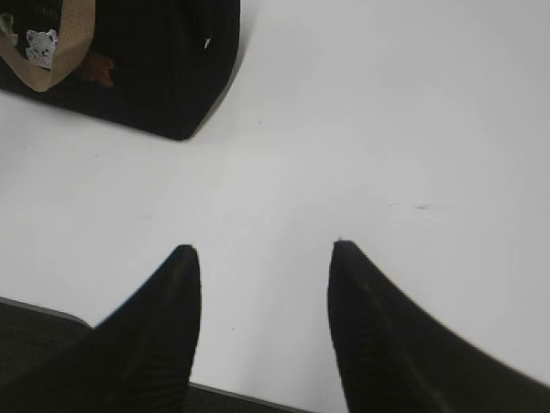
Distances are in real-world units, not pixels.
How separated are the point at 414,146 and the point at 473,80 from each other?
0.404 feet

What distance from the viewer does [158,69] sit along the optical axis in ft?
1.194

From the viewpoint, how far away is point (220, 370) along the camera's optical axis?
1.047 ft

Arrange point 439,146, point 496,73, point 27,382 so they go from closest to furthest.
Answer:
point 27,382 → point 439,146 → point 496,73

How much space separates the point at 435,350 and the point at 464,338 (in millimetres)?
295

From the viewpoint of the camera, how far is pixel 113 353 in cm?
7.1

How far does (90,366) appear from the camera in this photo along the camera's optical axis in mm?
68

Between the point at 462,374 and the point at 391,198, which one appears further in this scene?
the point at 391,198

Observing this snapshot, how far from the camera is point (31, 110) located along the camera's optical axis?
0.440 meters

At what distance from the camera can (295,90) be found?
0.468 meters

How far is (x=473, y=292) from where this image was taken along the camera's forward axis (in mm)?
356

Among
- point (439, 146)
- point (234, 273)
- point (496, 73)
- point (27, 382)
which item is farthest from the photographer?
point (496, 73)

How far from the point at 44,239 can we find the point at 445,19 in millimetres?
500

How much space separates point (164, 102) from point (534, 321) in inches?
13.48

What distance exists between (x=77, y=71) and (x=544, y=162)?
0.435 meters

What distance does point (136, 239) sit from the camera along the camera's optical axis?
370mm

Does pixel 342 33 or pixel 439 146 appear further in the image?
pixel 342 33

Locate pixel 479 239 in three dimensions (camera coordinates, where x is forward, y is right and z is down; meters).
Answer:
(0.381, 0.171, 0.027)

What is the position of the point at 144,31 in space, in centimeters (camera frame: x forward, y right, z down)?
(34.1, -10.0, -13.4)

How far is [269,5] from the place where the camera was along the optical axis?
1.793ft

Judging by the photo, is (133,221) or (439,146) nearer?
(133,221)

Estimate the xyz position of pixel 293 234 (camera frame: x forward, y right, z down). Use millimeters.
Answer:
(377, 16, 23)

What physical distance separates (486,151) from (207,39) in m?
0.280
